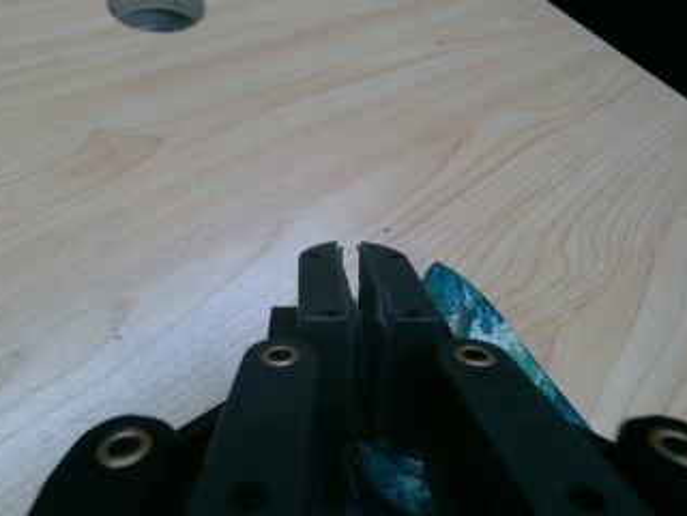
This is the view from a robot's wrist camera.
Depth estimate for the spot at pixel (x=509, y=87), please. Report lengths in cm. It's 27.0 centimetres away.
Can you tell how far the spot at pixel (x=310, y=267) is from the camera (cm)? It's about 9.7 centimetres away.
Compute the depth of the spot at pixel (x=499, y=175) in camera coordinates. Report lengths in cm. Its depth is about 22.8 centimetres.
